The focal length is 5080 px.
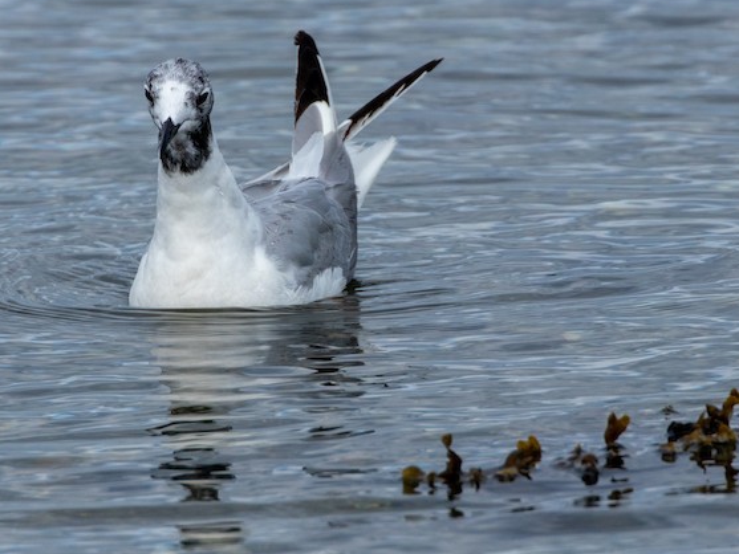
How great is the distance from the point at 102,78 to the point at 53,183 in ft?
14.0

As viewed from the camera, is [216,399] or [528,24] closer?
[216,399]

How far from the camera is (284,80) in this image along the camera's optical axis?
33011 mm

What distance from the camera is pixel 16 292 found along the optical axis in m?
24.9

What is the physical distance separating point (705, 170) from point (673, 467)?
9049 mm

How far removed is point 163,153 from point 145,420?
121 inches

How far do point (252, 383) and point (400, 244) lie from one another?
15.1 feet

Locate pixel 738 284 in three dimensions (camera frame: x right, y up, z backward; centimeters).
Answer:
(175, -3, -2410)

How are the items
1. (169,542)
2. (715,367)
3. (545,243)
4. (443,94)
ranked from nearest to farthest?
(169,542) < (715,367) < (545,243) < (443,94)

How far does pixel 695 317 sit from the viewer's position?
23.2 m

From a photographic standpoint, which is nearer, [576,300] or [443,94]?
[576,300]

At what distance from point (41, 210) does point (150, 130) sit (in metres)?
3.23

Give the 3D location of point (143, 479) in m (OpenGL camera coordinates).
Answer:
(-0.87, -0.78, -19.68)

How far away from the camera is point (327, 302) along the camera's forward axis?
24614 mm

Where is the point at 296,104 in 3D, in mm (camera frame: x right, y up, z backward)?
(-411, 974, -28579)

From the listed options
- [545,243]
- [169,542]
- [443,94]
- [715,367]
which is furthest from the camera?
[443,94]

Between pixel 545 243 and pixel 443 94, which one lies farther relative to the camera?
pixel 443 94

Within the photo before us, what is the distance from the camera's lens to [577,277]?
24.5m

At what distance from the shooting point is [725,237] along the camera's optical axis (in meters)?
25.7

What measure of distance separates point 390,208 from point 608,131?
2.43 m

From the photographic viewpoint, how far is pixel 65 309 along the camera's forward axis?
80.2 ft

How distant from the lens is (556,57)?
33151mm

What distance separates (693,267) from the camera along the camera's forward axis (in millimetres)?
24707
